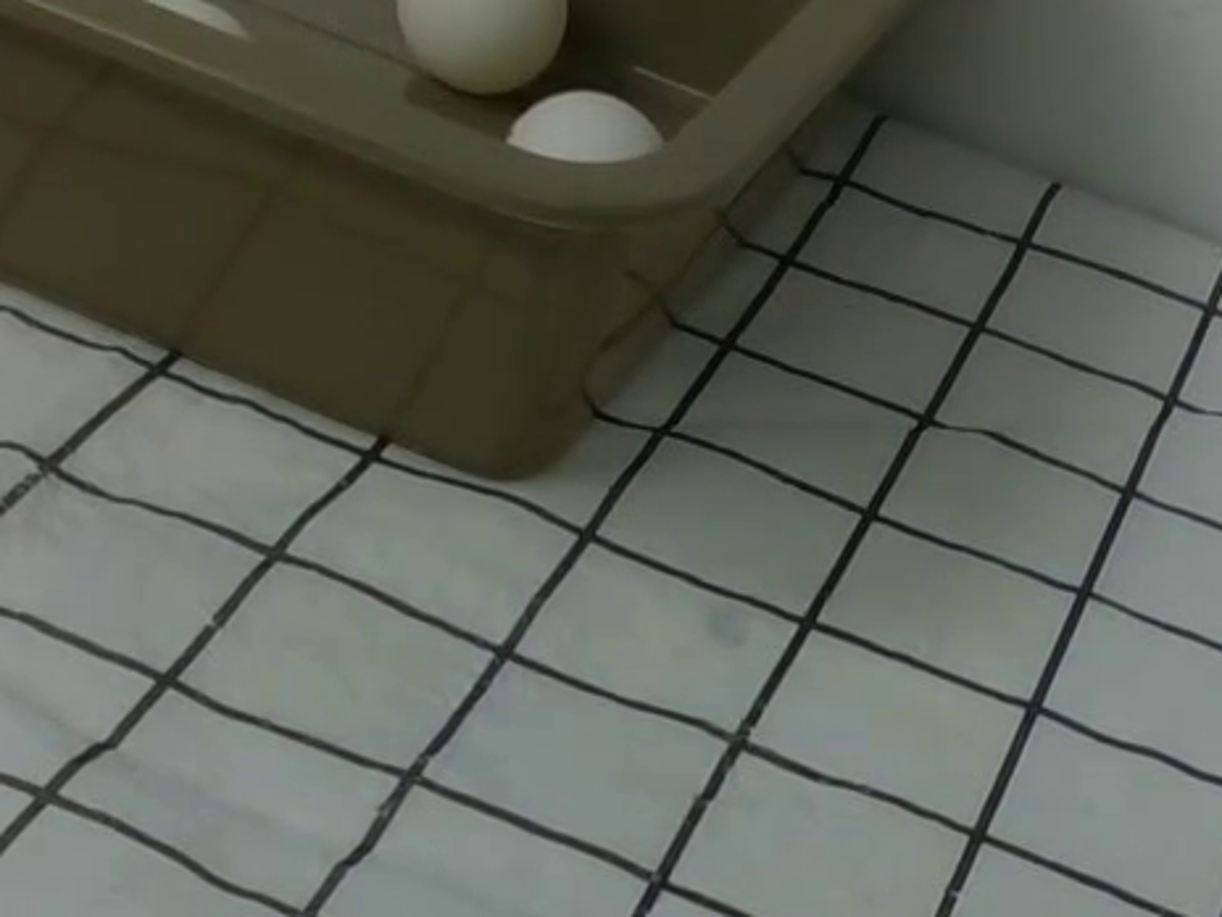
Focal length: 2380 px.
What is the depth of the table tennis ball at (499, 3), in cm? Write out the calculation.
Physical size: about 4.0 cm
Edge pixels: (396, 3), (564, 3)
Apparent size = 564 - 396 = 168 px
Distance = focal length * physical size / apparent size = 2380 * 4.0 / 168 = 56.7 cm
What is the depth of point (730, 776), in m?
0.438
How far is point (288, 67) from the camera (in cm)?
41.0
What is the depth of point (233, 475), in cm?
46.8
